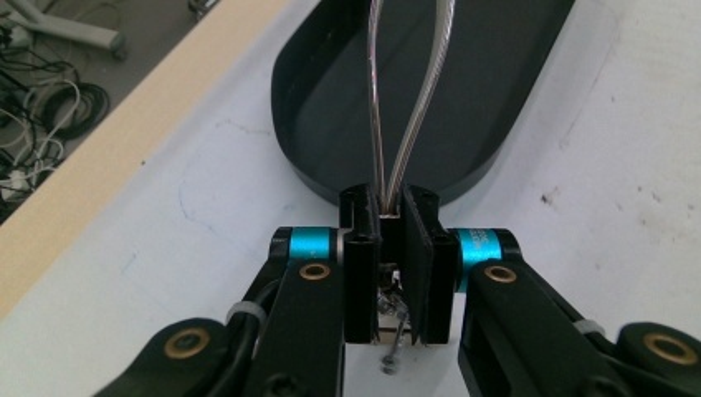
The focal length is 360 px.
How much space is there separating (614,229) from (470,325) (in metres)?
0.182

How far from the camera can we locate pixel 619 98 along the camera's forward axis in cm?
22.8

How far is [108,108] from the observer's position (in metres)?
1.188

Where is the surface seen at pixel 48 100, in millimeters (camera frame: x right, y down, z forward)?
(-1043, -340, 1229)

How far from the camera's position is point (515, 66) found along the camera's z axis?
0.248 m

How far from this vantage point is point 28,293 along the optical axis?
0.229 metres

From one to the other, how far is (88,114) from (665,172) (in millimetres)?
1469

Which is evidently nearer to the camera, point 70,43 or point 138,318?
point 138,318

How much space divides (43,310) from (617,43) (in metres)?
0.416

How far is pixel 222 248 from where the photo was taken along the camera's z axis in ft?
0.732

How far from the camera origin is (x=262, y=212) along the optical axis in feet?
0.752

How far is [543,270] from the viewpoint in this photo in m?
0.193

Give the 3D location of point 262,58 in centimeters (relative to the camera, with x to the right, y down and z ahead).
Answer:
(-7.0, -11.1, 28.4)

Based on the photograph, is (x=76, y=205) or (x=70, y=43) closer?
(x=76, y=205)

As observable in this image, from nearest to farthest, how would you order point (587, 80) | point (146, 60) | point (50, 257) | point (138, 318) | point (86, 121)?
point (138, 318) → point (587, 80) → point (50, 257) → point (86, 121) → point (146, 60)

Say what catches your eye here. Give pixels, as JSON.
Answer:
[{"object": "looped strap", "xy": [409, 108]}]

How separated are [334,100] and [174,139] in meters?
0.121

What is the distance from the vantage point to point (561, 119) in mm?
228
